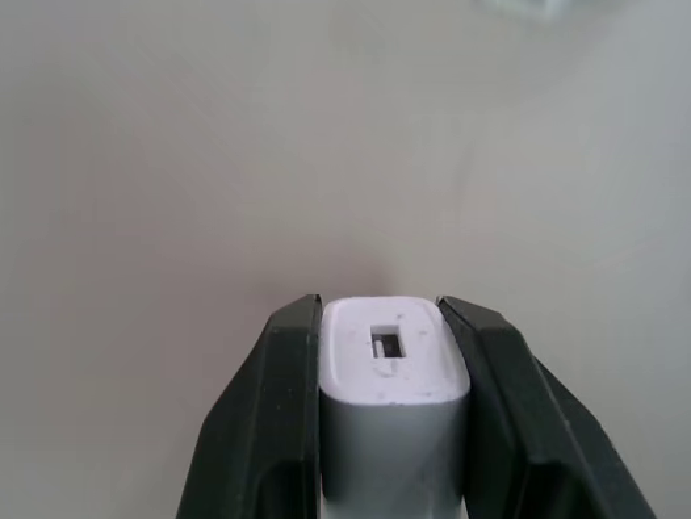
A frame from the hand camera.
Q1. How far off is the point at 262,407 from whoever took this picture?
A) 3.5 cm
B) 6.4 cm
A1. B) 6.4 cm

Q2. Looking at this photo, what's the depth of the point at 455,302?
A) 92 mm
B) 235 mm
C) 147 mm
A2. A) 92 mm

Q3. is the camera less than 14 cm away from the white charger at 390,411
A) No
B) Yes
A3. B) Yes

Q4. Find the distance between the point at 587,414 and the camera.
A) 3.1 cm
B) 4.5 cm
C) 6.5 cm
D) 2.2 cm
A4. C) 6.5 cm

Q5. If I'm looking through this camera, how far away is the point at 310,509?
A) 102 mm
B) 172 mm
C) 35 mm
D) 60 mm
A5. D) 60 mm

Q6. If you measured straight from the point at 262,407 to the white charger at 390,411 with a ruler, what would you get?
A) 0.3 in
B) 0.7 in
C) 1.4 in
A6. B) 0.7 in

